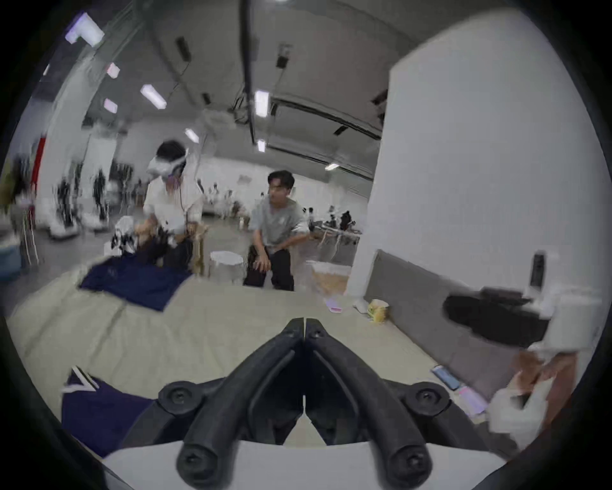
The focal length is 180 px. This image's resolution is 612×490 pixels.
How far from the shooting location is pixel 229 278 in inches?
55.89

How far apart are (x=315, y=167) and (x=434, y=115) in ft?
24.744

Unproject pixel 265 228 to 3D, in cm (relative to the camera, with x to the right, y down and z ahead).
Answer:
(-35.2, -14.9, 152.4)

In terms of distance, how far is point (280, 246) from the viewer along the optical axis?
5.158 feet

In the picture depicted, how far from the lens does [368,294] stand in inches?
48.57

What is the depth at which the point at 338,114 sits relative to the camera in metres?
4.295

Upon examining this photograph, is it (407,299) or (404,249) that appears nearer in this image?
(407,299)

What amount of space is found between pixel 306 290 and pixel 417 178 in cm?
191.3

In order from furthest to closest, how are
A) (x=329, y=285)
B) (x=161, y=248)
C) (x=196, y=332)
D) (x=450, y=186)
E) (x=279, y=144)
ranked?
1. (x=279, y=144)
2. (x=329, y=285)
3. (x=161, y=248)
4. (x=450, y=186)
5. (x=196, y=332)

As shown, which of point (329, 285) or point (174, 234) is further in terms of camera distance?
point (329, 285)

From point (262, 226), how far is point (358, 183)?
794.5 cm

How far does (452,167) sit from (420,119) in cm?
59.9

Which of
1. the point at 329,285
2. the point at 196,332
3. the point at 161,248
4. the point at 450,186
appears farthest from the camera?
the point at 329,285

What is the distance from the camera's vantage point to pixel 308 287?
8.278 ft

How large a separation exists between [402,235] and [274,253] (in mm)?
1041

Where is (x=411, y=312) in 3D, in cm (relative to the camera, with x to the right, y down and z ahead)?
(57.3, 36.6, 83.9)

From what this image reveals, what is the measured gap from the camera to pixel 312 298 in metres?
1.136

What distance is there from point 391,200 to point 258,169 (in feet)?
24.088

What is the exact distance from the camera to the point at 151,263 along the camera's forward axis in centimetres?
91.7

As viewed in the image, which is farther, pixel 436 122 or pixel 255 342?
pixel 436 122

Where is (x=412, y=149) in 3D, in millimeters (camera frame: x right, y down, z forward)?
(813, -739, 1114)

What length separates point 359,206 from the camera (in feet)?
27.882

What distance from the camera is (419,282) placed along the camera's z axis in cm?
83.9
